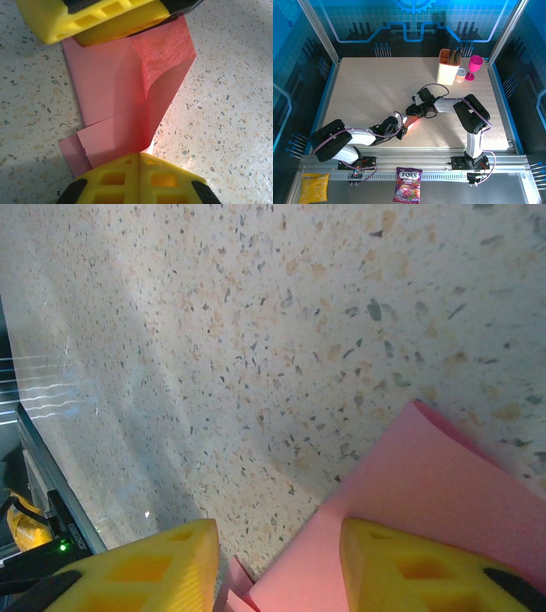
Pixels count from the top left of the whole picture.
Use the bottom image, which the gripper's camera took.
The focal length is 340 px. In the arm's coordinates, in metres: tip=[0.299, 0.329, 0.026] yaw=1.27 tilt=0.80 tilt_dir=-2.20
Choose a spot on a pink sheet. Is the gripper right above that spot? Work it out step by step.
Pink sheet: pixel (426, 476)
Going straight down, the gripper lands at: (311, 516)
Error right in the image ~ 0.033 m
Error up in the image ~ 0.024 m
Image right, in the arm's axes = (cos(yaw), sin(yaw)) = (cos(1.27), sin(1.27)) = (0.296, 0.955)
Image up, in the arm's axes = (-sin(yaw), cos(yaw)) = (-0.955, 0.296)
Move = error right * image right + error up * image up = 0.033 * (0.296, 0.955) + 0.024 * (-0.955, 0.296) = (-0.013, 0.039) m
Target = tip + move = (0.299, 0.329) + (-0.013, 0.039) = (0.286, 0.368) m
Length of the move = sqrt((-0.013)**2 + 0.039**2) = 0.041 m
Lined up (within 0.02 m)? 0.041 >= 0.02, so no
